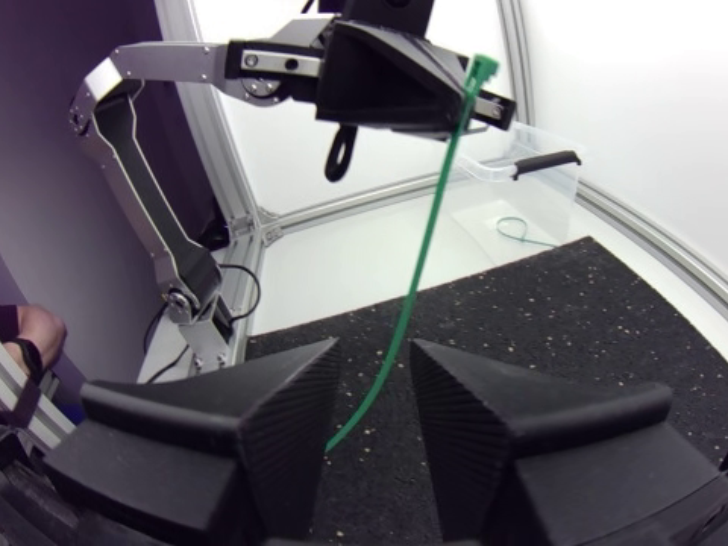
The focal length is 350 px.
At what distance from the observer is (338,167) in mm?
243

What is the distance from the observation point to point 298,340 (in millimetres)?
478

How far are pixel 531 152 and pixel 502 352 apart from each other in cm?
38.8

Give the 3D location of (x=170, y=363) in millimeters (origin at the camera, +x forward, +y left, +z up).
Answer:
(507, 329, -156)

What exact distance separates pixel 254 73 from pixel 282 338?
403mm

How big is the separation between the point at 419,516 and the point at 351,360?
217 mm

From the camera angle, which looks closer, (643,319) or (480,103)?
(480,103)

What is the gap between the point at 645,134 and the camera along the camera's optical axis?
40.1 centimetres

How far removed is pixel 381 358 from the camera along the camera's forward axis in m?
0.416

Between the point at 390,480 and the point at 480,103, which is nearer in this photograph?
the point at 480,103

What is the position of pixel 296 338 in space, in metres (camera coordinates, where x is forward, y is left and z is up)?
(0.484, 0.097, -0.095)

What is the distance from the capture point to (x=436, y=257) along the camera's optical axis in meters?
0.585

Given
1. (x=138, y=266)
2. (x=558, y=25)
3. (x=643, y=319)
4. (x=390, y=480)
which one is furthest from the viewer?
(x=138, y=266)

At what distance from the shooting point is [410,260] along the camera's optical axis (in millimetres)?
597

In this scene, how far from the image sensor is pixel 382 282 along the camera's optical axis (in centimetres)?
56.1

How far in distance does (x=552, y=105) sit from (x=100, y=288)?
1976 millimetres

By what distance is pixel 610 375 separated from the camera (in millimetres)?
297

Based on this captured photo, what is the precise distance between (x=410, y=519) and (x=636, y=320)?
0.355 m

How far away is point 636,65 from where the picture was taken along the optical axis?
35.0 centimetres

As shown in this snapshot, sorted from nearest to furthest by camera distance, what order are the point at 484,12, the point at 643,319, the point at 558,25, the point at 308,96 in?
the point at 308,96
the point at 643,319
the point at 558,25
the point at 484,12

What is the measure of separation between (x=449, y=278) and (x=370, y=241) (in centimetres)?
20.7

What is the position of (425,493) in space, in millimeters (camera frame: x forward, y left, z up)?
(266, -53, -203)
